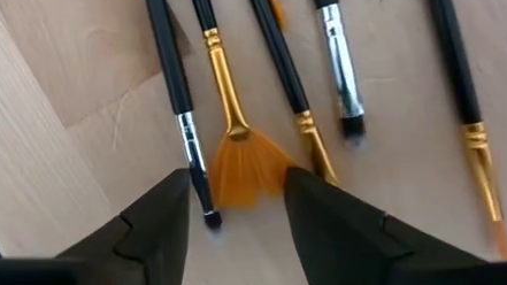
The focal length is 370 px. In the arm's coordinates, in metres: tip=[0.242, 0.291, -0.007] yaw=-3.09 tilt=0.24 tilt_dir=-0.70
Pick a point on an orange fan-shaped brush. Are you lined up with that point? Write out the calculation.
Orange fan-shaped brush: pixel (240, 159)
Going straight down, the gripper lands at: (236, 182)
Offset right in the picture ≈ 0.001 m
Offset up in the picture ≈ 0.008 m
Picture right, in the arm's axes = (cos(yaw), sin(yaw)) = (cos(-3.09), sin(-3.09)) = (-0.999, -0.052)
Picture up, in the arm's axes = (-sin(yaw), cos(yaw)) = (0.052, -0.999)
Move = offset right × picture right + offset up × picture up = 0.001 × (-0.999, -0.052) + 0.008 × (0.052, -0.999) = (-0.001, -0.008) m
New position = tip + move = (0.242, 0.291) + (-0.001, -0.008) = (0.241, 0.283) m
Length of the move = √((-0.001)² + (-0.008)²) = 0.008 m
Lined up (within 0.02 m)? 0.008 < 0.02, so yes
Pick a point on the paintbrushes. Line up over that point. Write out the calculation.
Paintbrushes: pixel (273, 38)
Going straight down, the gripper lands at: (236, 182)
Offset right in the picture ≈ 0.009 m
Offset up in the picture ≈ 0.041 m
Picture right, in the arm's axes = (cos(yaw), sin(yaw)) = (cos(-3.09), sin(-3.09)) = (-0.999, -0.052)
Picture up, in the arm's axes = (-sin(yaw), cos(yaw)) = (0.052, -0.999)
Move = offset right × picture right + offset up × picture up = 0.009 × (-0.999, -0.052) + 0.041 × (0.052, -0.999) = (-0.007, -0.041) m
New position = tip + move = (0.242, 0.291) + (-0.007, -0.041) = (0.235, 0.250) m
Length of the move = √((-0.007)² + (-0.041)²) = 0.042 m
Lined up to begin with (within 0.02 m)? 0.042 ≥ 0.02, so no
